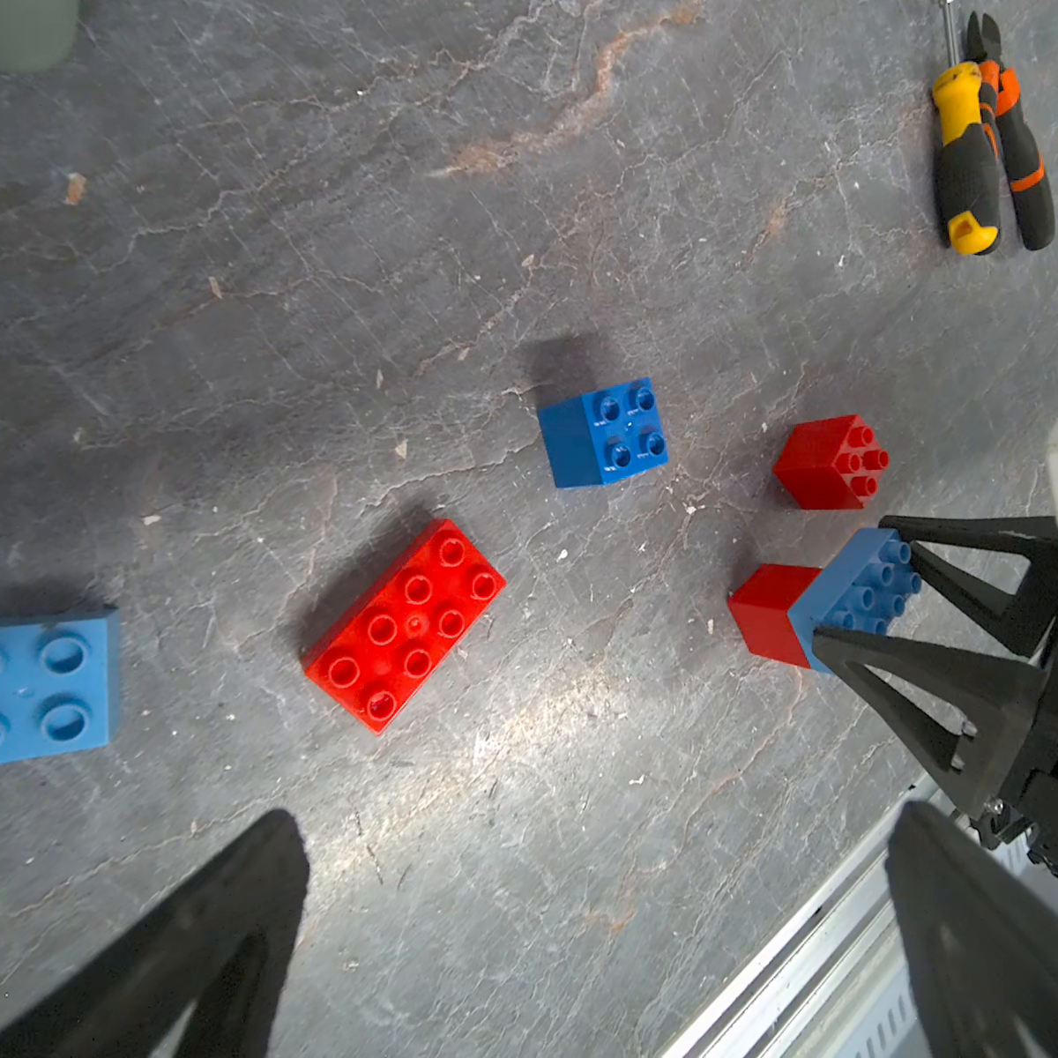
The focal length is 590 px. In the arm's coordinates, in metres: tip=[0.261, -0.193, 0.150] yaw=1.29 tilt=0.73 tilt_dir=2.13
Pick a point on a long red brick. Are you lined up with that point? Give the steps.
Long red brick: pixel (402, 624)
Spot straight below the gripper: (407, 692)
Error right in the image ~ -0.001 m
Error up in the image ~ 0.022 m
Image right, in the arm's axes = (cos(yaw), sin(yaw)) = (cos(1.29), sin(1.29)) = (0.277, 0.961)
Image up, in the arm's axes = (-sin(yaw), cos(yaw)) = (-0.961, 0.277)
Move = error right * image right + error up * image up = -0.001 * (0.277, 0.961) + 0.022 * (-0.961, 0.277) = (-0.021, 0.005) m
Target = tip + move = (0.261, -0.193) + (-0.021, 0.005) = (0.240, -0.188) m
Distance to move = sqrt((-0.021)**2 + 0.005**2) = 0.022 m
Lined up (within 0.02 m)? 0.022 >= 0.02, so no
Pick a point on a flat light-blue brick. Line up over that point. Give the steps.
Flat light-blue brick: pixel (28, 685)
Spot straight below the gripper: (407, 692)
Error right in the image ~ -0.094 m
Error up in the image ~ 0.013 m
Image right, in the arm's axes = (cos(yaw), sin(yaw)) = (cos(1.29), sin(1.29)) = (0.277, 0.961)
Image up, in the arm's axes = (-sin(yaw), cos(yaw)) = (-0.961, 0.277)
Move = error right * image right + error up * image up = -0.094 * (0.277, 0.961) + 0.013 * (-0.961, 0.277) = (-0.039, -0.087) m
Target = tip + move = (0.261, -0.193) + (-0.039, -0.087) = (0.222, -0.280) m
Distance to move = sqrt((-0.039)**2 + (-0.087)**2) = 0.095 m
Lined up already (within 0.02 m)? 0.095 >= 0.02, so no
